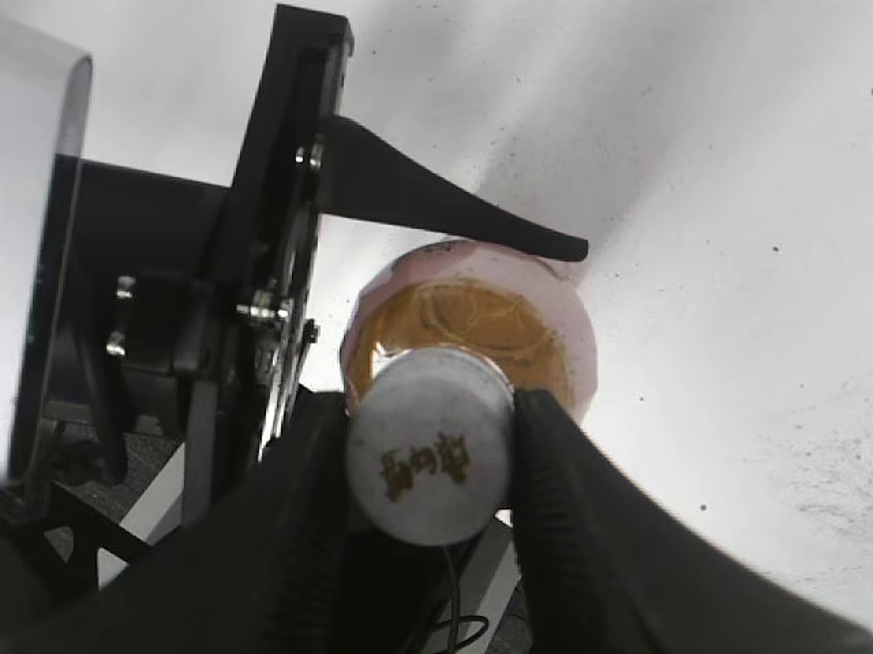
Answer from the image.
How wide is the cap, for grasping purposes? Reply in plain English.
About 1.0 in.
